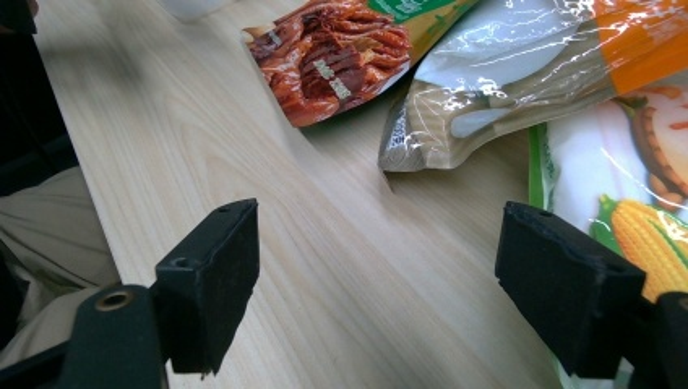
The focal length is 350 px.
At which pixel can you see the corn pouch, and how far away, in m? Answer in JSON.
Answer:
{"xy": [641, 201], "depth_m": 0.107}

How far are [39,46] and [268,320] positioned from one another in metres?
0.370

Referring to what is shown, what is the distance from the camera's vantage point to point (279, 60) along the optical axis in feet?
0.822

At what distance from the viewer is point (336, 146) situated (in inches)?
8.19

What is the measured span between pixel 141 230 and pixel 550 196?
19.6 cm

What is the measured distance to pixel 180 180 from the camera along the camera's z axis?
20.8cm

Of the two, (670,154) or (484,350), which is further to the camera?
(484,350)

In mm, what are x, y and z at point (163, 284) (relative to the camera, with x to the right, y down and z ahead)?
(-33, 17, 65)

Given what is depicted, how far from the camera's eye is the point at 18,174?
1073 mm

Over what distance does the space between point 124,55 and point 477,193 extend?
1.027 ft

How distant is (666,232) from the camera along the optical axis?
0.333 feet

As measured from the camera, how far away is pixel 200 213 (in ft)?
0.629

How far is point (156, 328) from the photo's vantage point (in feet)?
0.183

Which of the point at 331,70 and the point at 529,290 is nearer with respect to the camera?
the point at 529,290

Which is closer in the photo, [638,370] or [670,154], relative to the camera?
[638,370]

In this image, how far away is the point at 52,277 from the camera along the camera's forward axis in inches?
12.11

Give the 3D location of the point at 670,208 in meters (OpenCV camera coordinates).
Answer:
(0.097, 0.004, 0.104)

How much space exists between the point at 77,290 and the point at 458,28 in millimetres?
357
